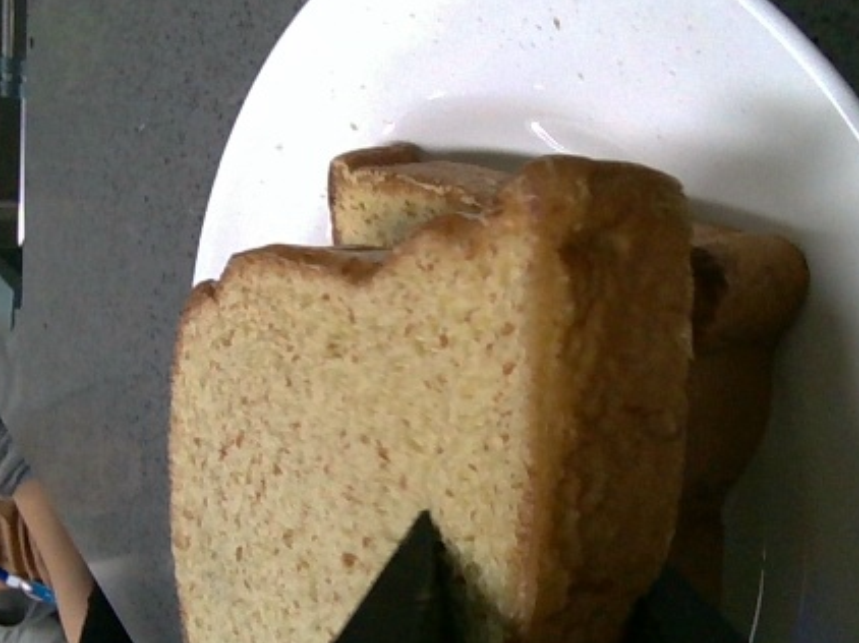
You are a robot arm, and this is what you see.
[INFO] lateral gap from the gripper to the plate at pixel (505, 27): right: 0.5 centimeters
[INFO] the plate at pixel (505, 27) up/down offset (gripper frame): up: 4.8 centimeters
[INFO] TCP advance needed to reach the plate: 7.7 centimeters
